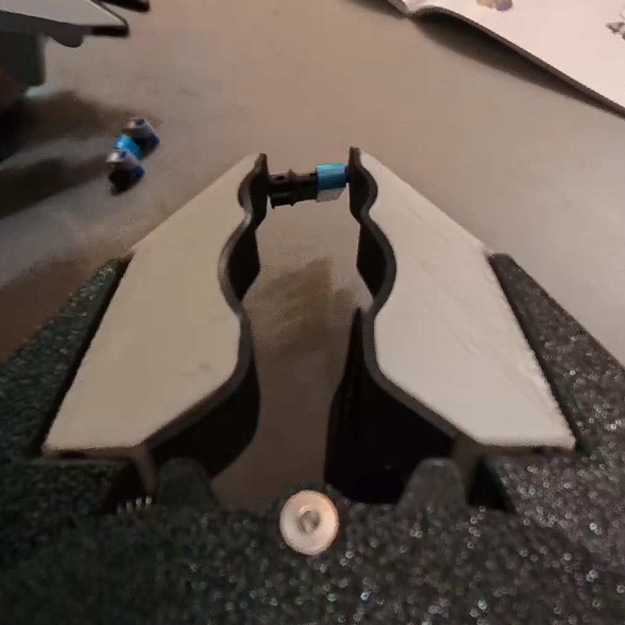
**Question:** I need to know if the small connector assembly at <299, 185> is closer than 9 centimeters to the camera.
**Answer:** no

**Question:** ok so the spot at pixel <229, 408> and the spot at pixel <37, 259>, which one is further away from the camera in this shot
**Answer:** the spot at pixel <37, 259>

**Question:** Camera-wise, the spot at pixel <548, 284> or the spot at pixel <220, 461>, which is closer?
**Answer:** the spot at pixel <220, 461>

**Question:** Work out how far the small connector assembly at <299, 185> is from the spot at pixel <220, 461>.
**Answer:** 8.7 centimeters

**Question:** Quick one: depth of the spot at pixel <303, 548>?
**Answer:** 5.8 centimeters

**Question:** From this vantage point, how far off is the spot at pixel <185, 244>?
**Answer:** 9.6 centimeters

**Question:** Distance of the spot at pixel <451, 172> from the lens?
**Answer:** 18.9 centimeters

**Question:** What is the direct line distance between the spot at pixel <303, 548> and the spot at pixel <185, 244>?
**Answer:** 5.9 centimeters

